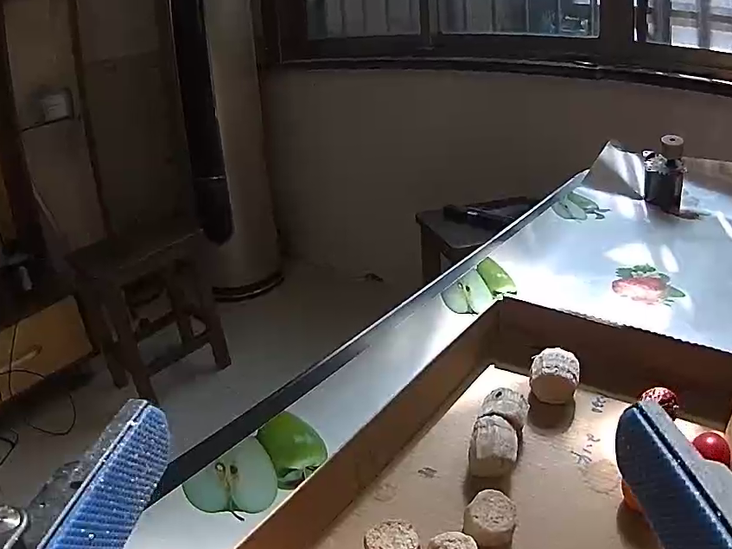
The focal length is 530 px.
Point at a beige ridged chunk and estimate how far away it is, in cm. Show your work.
Pixel: (556, 373)
Opposite edges: (555, 347), (555, 404)
Span in the image = 404 − 347 = 57 px
Physical span ≈ 3.9 cm
Depth = focal length × physical span / span in the image = 530 × 3.9 / 57 = 36.3 cm
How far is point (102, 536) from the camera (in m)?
0.072
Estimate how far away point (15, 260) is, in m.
1.473
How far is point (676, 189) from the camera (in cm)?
66.3
